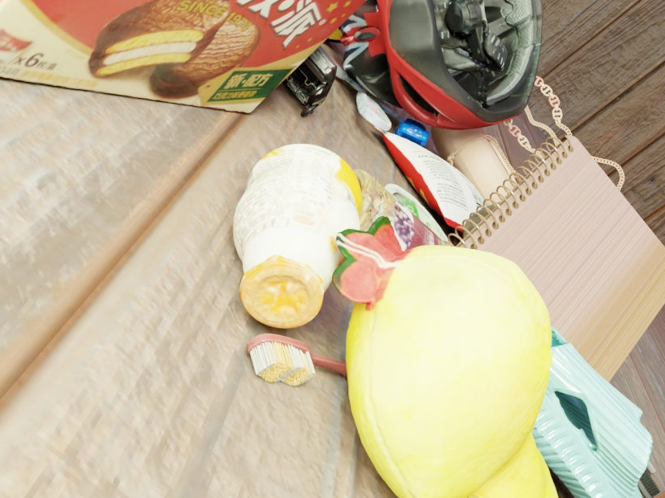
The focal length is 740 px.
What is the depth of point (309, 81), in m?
0.54
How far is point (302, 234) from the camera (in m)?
0.33
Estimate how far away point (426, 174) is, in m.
0.71
